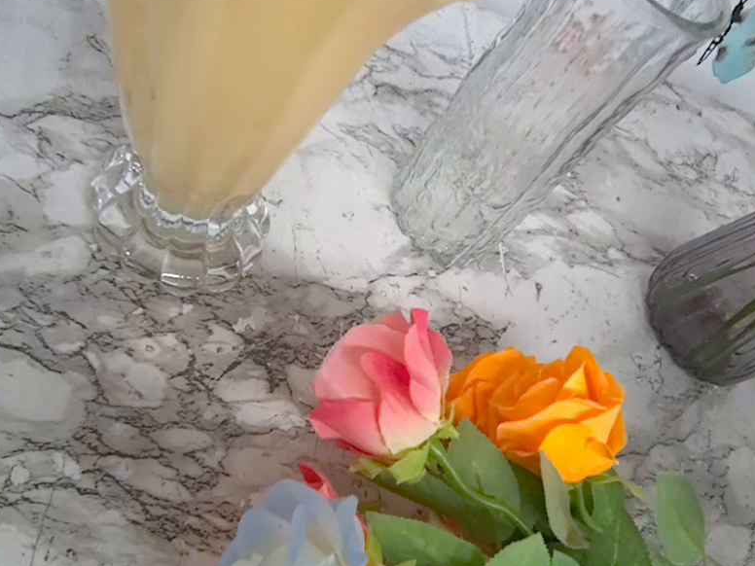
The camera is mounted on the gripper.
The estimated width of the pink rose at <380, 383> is 0.05 metres.
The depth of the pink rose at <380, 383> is 0.26 metres.
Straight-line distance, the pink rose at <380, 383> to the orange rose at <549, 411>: 0.08 metres.
